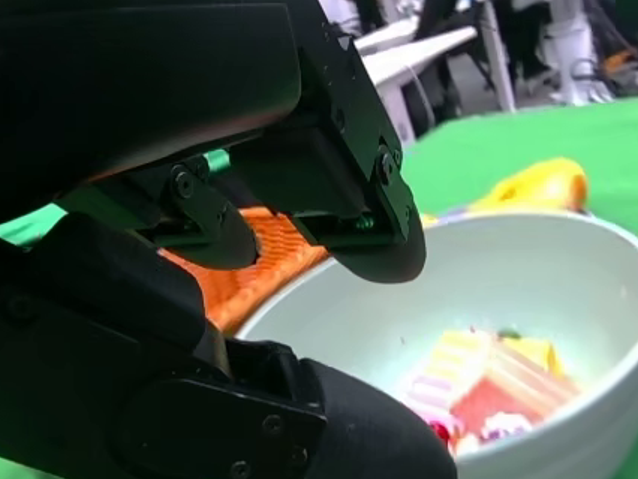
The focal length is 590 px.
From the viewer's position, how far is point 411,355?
34.4 centimetres

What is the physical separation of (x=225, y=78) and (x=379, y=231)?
3.42 inches

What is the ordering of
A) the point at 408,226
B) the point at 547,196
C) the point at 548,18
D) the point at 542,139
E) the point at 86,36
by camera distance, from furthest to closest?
the point at 548,18 → the point at 542,139 → the point at 547,196 → the point at 408,226 → the point at 86,36

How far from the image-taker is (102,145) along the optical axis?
0.246 feet

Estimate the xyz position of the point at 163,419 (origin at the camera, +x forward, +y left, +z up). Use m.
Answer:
(0.104, 0.028, -0.032)

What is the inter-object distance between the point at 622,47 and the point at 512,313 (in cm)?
301.5

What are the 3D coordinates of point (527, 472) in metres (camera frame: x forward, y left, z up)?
(0.195, -0.071, -0.079)

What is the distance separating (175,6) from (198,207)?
0.099 metres

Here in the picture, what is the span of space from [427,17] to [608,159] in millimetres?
1391

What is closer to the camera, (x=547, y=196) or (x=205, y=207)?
(x=205, y=207)

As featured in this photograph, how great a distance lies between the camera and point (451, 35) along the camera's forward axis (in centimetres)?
163.5

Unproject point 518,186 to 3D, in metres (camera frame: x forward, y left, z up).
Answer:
(0.458, -0.154, 0.041)

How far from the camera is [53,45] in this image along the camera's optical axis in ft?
0.228

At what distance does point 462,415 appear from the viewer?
9.85 inches

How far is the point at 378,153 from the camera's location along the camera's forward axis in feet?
0.511

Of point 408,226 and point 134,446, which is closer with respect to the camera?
point 134,446

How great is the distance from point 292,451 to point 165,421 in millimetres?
26

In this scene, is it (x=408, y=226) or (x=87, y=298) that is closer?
(x=87, y=298)

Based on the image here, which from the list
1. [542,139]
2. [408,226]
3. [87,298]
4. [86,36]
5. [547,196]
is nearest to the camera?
[86,36]

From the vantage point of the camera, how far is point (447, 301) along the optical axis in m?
0.346

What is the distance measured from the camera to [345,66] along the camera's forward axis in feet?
0.466

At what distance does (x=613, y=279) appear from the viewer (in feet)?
0.893
